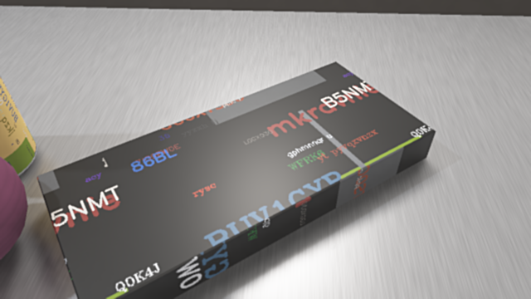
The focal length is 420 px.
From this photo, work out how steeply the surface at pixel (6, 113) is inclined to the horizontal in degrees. 90
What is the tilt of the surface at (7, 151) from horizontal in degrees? 90
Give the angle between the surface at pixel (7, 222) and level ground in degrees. 90
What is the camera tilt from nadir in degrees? 46
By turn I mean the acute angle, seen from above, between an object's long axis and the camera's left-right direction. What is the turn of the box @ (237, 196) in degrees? 33
